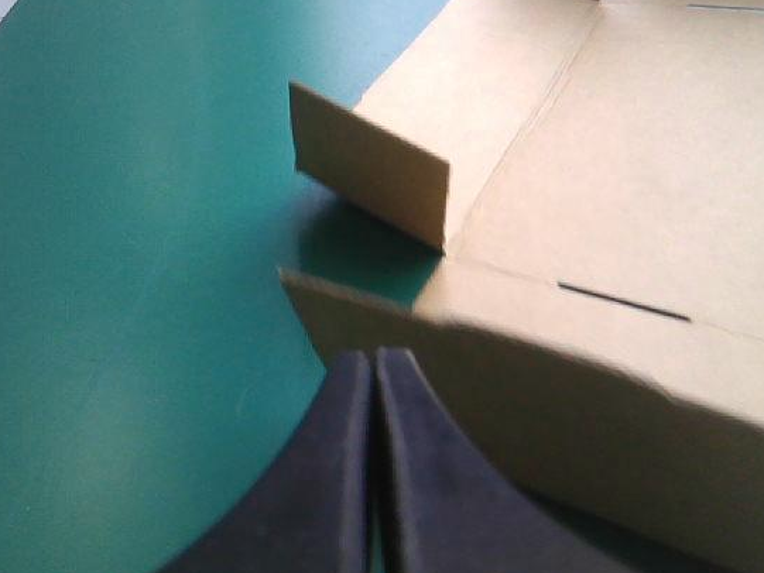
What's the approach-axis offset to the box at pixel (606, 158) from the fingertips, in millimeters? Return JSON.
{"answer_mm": 307}

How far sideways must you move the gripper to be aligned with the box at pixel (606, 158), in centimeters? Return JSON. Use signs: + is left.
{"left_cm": -14.8}

